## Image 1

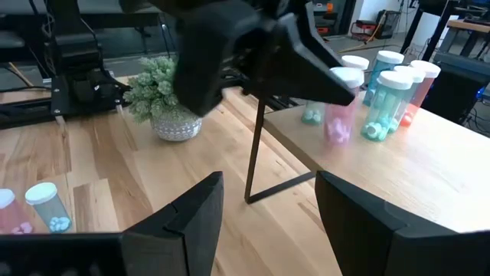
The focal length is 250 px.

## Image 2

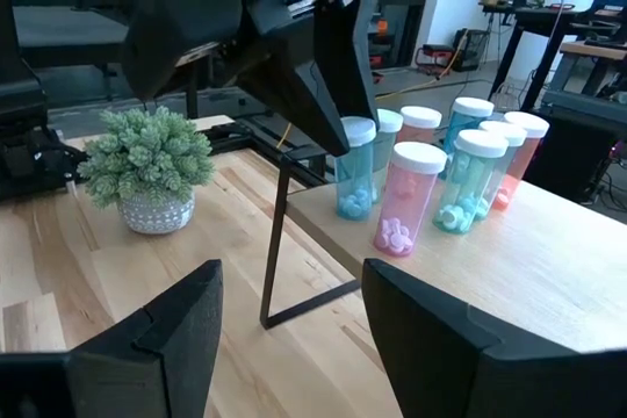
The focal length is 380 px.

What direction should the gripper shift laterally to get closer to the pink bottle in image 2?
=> right
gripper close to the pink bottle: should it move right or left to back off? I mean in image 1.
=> right
